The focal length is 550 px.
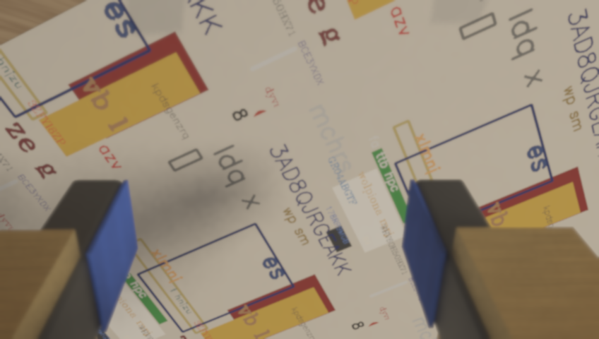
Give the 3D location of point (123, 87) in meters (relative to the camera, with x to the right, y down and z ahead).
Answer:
(-0.053, -0.024, 0.166)

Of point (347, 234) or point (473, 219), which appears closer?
point (473, 219)

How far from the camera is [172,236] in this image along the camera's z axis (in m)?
0.19

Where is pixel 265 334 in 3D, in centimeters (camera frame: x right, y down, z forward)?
(-1.3, 6.4, 21.6)

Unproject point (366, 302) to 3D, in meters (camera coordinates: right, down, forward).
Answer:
(0.026, 0.051, 0.212)

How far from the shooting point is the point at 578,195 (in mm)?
196

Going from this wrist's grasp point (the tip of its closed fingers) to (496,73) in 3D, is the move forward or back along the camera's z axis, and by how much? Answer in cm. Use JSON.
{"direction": "forward", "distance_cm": 3.4}

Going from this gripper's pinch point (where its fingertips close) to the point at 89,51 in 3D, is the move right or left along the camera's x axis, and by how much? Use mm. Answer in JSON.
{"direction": "left", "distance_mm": 54}

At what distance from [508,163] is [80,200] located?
0.14m

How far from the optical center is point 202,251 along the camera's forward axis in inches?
7.71

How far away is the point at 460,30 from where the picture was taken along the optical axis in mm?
165

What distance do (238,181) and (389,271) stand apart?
6.7cm

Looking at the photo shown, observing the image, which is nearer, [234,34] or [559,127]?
[234,34]

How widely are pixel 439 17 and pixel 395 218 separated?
0.07 meters

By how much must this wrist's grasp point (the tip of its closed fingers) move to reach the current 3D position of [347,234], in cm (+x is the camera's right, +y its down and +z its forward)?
(2.4, 1.2, 5.9)

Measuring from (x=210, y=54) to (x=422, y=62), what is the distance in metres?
0.06

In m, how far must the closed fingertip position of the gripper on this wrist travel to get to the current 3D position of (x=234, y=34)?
0.06

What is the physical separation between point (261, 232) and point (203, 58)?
64 mm

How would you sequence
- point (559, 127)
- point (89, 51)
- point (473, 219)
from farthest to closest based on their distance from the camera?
point (559, 127) → point (89, 51) → point (473, 219)

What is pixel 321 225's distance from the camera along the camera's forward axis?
0.637 feet

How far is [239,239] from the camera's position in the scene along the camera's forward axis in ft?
0.64

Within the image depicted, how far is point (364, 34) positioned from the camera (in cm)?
16.4

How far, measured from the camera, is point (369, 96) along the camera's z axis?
6.81 inches

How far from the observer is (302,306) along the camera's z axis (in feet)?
0.69

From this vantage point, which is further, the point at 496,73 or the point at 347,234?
the point at 347,234

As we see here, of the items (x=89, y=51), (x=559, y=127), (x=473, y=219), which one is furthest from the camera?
(x=559, y=127)

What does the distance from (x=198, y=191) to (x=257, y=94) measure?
0.04 m
